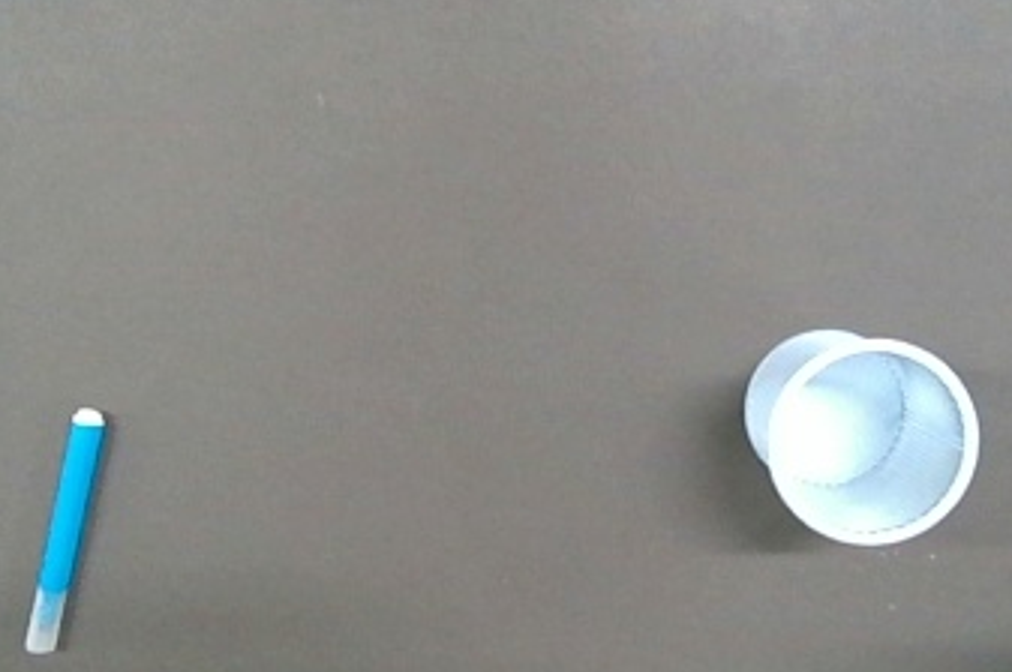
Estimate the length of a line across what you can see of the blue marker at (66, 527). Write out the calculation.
Real size ≈ 13.5 cm
Edges: (41, 651), (91, 410)
Size in pixels = √((91 − 41)² + (651 − 410)²) = 246 px
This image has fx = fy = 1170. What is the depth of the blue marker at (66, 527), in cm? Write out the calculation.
Depth = focal length × real size / size in pixels = 1170 × 13.5 / 246 = 64.2 cm
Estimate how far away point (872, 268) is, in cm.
58.4
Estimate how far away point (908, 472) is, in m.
0.535
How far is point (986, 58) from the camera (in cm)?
57.0
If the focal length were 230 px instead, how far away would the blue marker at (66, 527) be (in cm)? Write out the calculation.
Depth = focal length × real size / size in pixels = 230 × 13.5 / 246 = 12.6 cm
